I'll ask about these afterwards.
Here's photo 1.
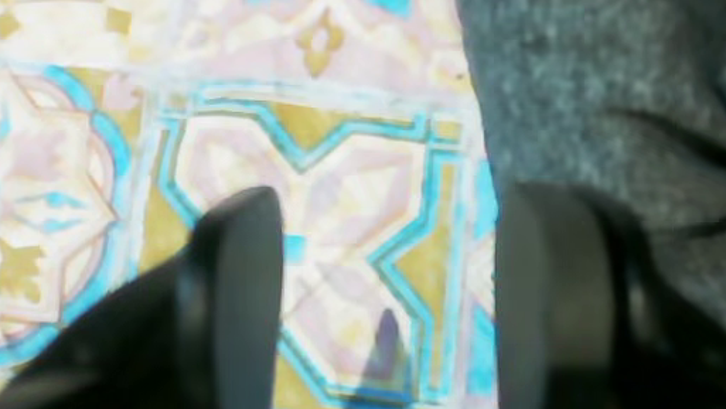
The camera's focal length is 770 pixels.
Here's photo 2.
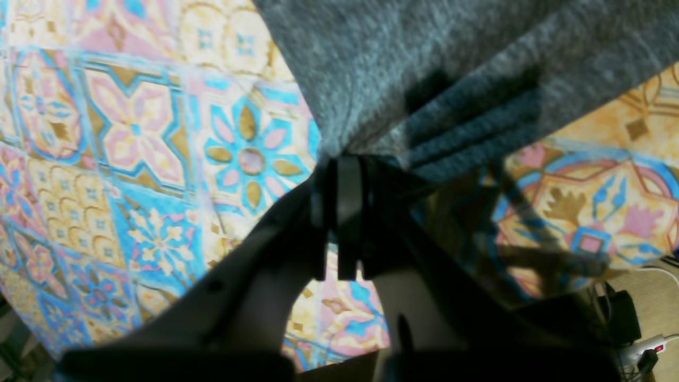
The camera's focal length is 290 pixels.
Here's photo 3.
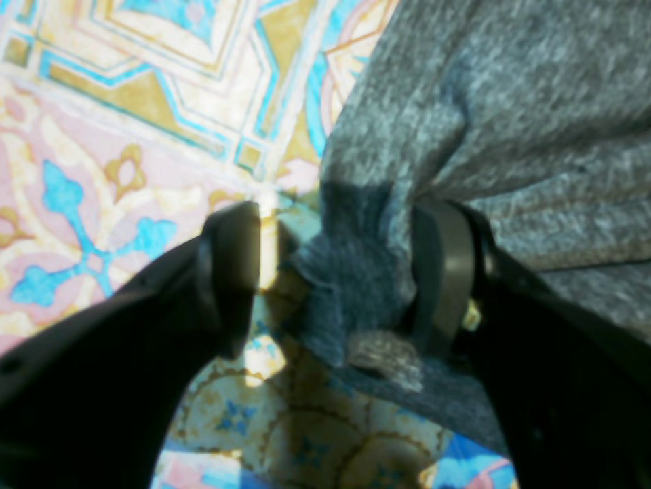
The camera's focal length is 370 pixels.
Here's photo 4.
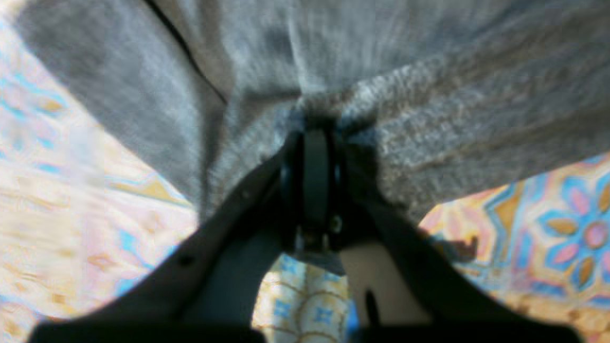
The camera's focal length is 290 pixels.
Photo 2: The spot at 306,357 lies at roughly 22.4cm from the camera.
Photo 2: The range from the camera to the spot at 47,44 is 18.7cm.
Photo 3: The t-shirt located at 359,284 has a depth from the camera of 13.4cm.
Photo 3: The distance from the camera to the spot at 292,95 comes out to 15.8cm.
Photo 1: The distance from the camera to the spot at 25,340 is 20.6cm.
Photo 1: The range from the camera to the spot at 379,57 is 21.2cm.
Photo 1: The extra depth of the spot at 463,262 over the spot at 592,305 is 11.2cm.
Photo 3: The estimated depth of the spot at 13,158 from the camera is 17.8cm.
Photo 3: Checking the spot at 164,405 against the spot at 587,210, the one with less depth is the spot at 164,405.
